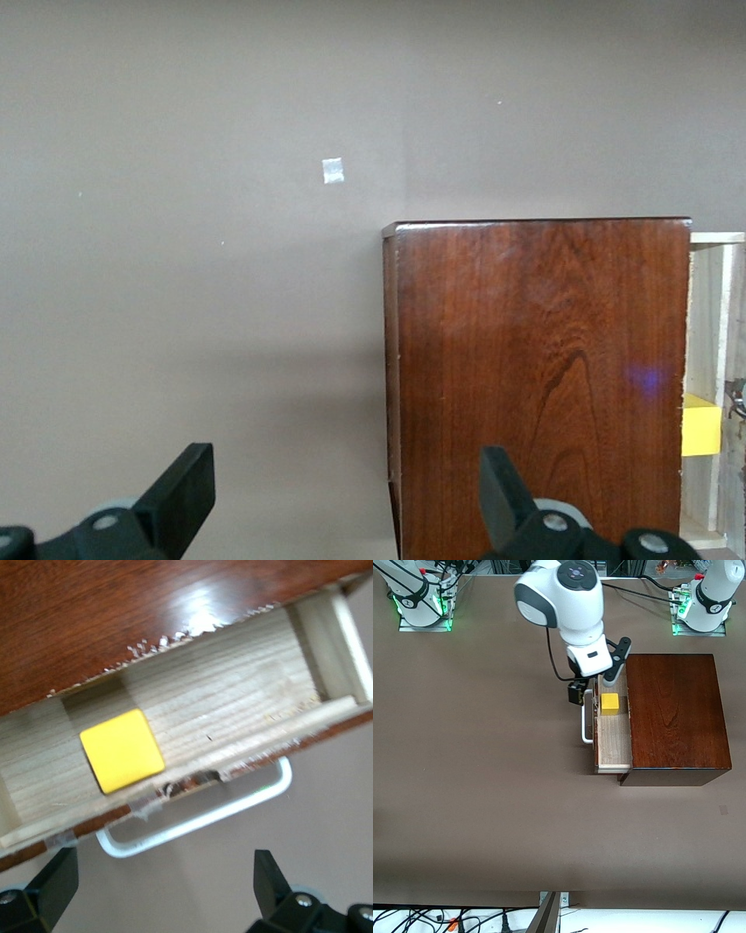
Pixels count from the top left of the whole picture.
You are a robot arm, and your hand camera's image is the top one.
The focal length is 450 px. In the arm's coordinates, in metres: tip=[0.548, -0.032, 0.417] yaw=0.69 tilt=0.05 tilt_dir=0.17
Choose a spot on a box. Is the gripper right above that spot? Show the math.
Box: at (536, 375)
Where the gripper would land: (355, 297)
Gap right in the image ≈ 0.156 m
Gap up in the image ≈ -0.043 m
Image right, in the arm's axes = (cos(yaw), sin(yaw)) = (cos(0.69), sin(0.69)) = (0.771, 0.637)
Image up, in the arm's axes = (-sin(yaw), cos(yaw)) = (-0.637, 0.771)
Move = gap right · image right + gap up · image up = 0.156 · (0.771, 0.637) + (-0.043) · (-0.637, 0.771) = (0.148, 0.066) m
New position = tip + move = (0.548, -0.032) + (0.148, 0.066) = (0.696, 0.034) m
Length of the move = √(0.148² + 0.066²) = 0.162 m
Lined up (within 0.02 m)? 0.162 ≥ 0.02, so no
